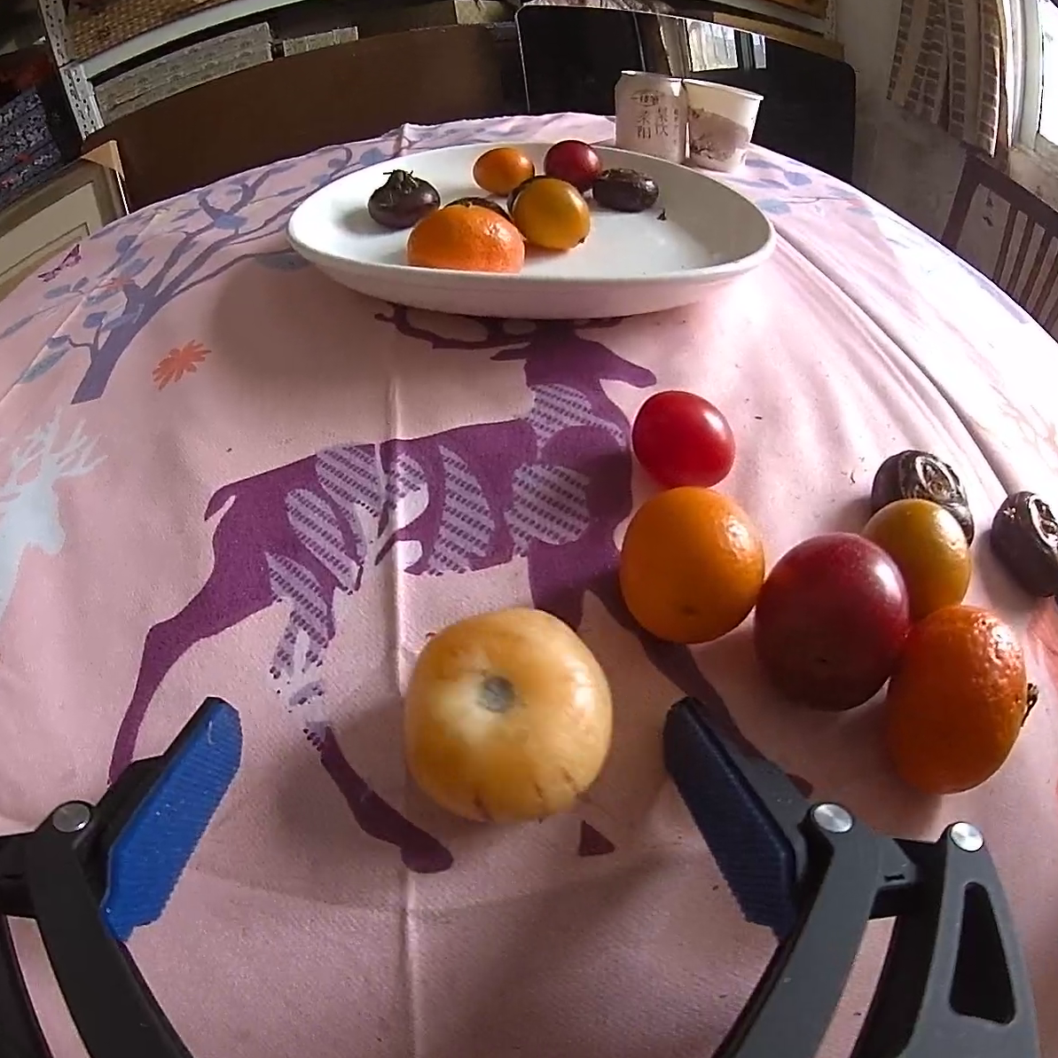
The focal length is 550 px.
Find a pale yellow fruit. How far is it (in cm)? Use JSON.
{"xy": [507, 714], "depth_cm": 9.2}
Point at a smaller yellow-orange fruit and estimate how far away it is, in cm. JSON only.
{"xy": [917, 556], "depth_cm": 9.8}
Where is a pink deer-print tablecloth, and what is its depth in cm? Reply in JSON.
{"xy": [370, 905], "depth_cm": 9.8}
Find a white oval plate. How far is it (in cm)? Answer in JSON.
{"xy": [680, 248], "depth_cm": 24.0}
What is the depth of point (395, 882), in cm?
10.1
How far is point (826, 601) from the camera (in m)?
0.093
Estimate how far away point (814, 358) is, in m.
0.189
